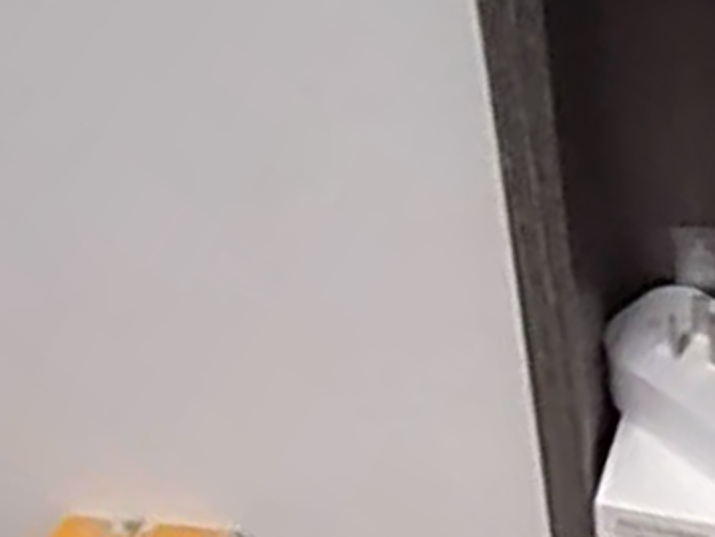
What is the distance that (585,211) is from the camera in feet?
1.788

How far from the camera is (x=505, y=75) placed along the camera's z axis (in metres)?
0.434

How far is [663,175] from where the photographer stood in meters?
0.533

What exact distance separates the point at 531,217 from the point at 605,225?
86 millimetres

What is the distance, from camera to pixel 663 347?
543 mm

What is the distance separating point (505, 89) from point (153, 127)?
96.2 centimetres

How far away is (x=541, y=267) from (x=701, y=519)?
0.117m

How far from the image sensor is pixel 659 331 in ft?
1.789

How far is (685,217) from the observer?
541mm

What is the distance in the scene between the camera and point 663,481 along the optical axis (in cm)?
54.3

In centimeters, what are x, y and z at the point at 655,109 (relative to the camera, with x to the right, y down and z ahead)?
(10.0, -5.3, 51.8)

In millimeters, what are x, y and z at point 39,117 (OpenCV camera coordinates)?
(-260, -123, 1318)

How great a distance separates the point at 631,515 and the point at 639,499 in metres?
0.010

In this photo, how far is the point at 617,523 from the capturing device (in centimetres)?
54.4

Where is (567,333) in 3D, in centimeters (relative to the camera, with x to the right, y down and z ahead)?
(6.8, 2.1, 50.1)

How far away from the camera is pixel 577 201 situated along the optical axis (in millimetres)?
540

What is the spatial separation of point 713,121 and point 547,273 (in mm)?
85
